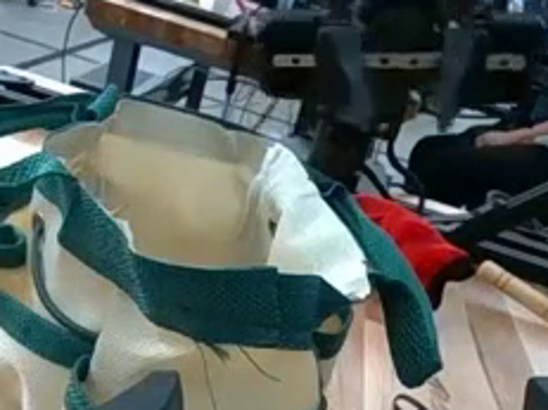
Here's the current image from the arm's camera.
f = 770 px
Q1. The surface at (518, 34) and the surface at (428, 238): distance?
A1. 20.3cm

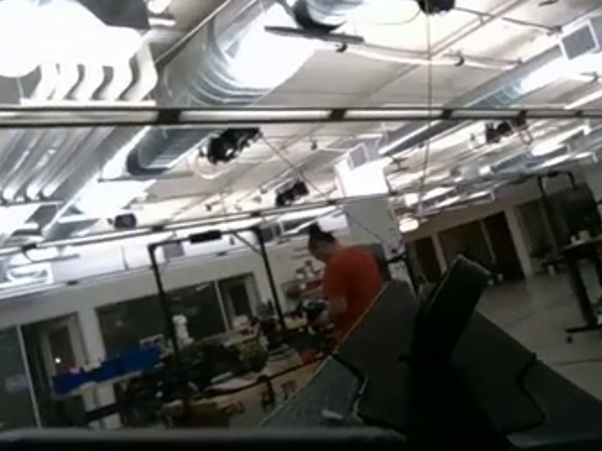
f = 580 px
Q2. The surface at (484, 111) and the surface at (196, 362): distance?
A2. 309.7cm

